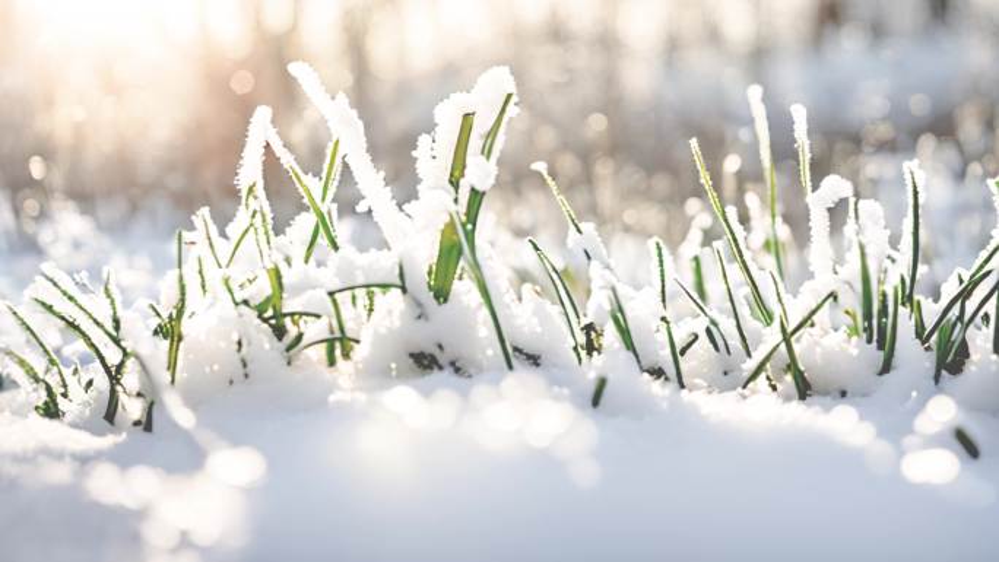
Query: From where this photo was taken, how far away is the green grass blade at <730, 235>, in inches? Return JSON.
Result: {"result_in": 15.1}
